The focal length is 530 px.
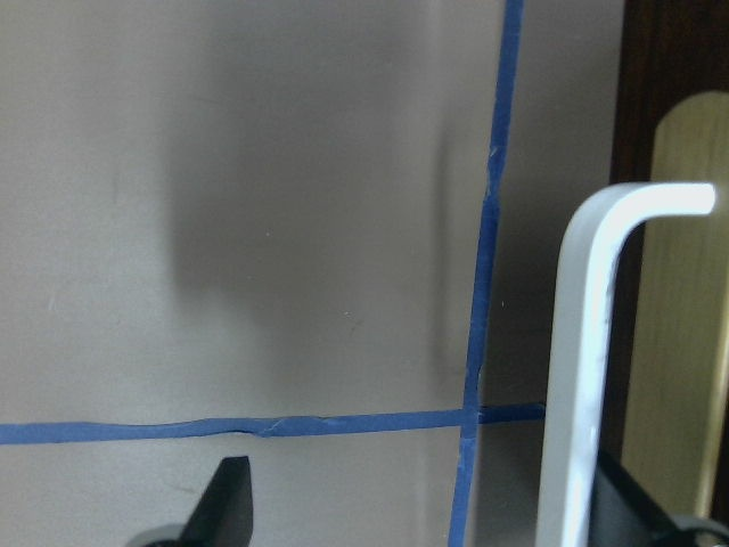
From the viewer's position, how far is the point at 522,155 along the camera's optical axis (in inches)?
11.11

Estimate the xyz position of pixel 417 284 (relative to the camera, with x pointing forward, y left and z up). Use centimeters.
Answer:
(28.0, -2.5, -0.6)

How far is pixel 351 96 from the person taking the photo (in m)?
0.254

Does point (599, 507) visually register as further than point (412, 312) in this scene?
No

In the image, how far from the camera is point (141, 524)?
26.5 centimetres

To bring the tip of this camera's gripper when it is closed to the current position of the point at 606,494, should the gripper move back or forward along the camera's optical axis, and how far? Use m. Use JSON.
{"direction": "back", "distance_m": 0.035}

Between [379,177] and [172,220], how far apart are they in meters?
0.101

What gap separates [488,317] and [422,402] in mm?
60

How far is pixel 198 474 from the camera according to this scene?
268mm

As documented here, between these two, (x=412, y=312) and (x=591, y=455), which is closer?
(x=591, y=455)

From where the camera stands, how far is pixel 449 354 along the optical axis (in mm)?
292

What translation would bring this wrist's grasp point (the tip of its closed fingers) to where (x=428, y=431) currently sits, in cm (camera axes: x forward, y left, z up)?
(13.7, -2.2, -3.1)

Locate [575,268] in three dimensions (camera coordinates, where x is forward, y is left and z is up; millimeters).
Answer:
(164, -64, 1)

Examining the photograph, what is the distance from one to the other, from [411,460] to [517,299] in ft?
0.358

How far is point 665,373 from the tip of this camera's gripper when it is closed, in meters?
0.097

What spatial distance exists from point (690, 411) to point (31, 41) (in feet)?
0.942

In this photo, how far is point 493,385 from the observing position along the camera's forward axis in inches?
11.91

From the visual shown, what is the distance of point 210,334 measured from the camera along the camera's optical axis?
0.257 m

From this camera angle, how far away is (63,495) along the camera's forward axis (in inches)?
9.95

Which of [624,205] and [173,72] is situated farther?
[173,72]

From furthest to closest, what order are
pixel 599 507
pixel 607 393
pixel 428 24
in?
pixel 428 24 → pixel 607 393 → pixel 599 507

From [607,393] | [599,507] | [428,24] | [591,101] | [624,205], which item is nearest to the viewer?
[599,507]

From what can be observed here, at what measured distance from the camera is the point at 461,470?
30.7 cm

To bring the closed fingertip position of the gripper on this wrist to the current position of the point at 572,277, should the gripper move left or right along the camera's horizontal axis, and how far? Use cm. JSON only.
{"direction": "right", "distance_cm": 5.1}

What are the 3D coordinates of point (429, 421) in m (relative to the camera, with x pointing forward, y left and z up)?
(0.296, -0.034, -0.083)

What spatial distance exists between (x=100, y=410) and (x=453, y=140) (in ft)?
0.716

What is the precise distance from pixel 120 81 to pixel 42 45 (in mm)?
32
